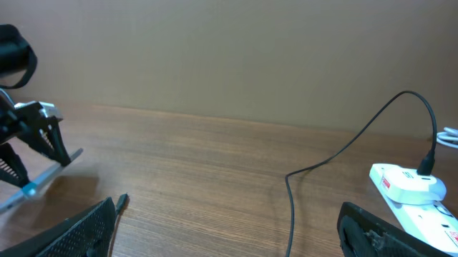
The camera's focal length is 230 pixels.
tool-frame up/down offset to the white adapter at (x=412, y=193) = down 5.3 inches
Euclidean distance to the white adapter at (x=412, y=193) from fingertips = 12.9 inches
